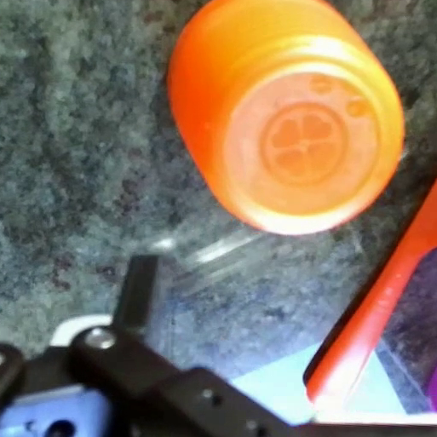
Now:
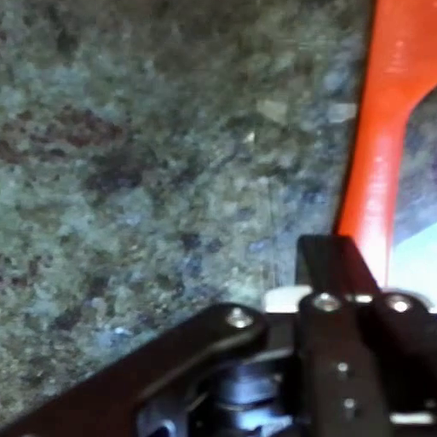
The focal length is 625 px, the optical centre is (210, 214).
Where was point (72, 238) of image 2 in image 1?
hidden
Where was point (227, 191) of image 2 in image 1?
[245, 321]
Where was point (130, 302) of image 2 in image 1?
hidden
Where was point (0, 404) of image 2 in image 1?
out of view
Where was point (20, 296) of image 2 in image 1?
hidden
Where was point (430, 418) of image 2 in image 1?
on the gripper
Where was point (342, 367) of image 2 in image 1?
on the gripper
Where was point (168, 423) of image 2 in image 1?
on the gripper
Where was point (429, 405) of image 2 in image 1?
on the gripper
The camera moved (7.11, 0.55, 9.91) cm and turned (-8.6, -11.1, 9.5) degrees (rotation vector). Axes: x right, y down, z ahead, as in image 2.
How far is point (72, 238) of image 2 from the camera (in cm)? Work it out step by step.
Match in image 1: hidden, so can't triangulate
Depth: about 19.8 cm
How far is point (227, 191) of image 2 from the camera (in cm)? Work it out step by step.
Match in image 1: (245, 321)
Lens distortion: small
Without the rotation = (245, 321) rotated by (8.6, 11.1, -9.5) degrees = (378, 211)
Disparity in x = 378 - 227 = 151 px
Pixels from centre = 378 - 210 = 168 px
Depth = (focal length * move right - pixels from centre * move ahead) / disparity = (625 * 7.11 - 168 * 9.91) / 151 = (4443.75 - 1664.88) / 151 = 2778.87 / 151 = 18.4 cm
